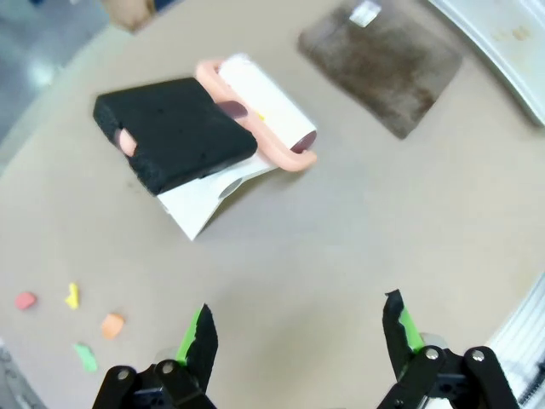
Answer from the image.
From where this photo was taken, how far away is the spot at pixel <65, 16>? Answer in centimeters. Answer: Close to 116.4 centimeters.
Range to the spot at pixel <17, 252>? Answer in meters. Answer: Roughly 0.300 meters.
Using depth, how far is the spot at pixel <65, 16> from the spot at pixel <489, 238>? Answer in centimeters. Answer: Approximately 195.0 centimeters.
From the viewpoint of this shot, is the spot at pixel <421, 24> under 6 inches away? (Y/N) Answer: N
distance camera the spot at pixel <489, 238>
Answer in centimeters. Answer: Around 30.4 centimeters.
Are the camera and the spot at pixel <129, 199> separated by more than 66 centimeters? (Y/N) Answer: N
